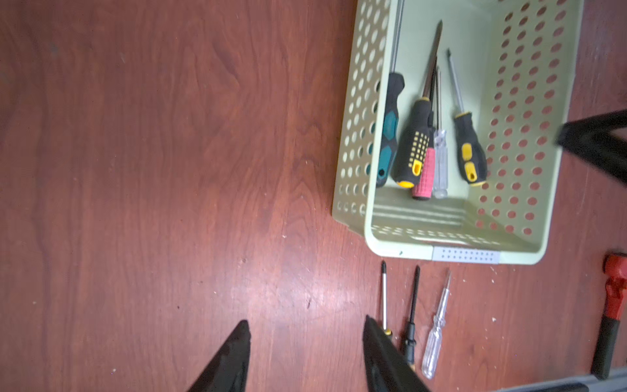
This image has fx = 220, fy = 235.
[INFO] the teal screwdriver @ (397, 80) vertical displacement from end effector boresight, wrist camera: 0.088 m up
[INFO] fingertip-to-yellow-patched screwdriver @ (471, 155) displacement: 0.196 m to the right, then 0.012 m up, then 0.197 m forward
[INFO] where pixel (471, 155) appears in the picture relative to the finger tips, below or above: above
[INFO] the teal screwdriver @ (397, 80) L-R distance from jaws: 0.088 m to the right
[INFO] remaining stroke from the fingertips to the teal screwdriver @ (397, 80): 0.185 m
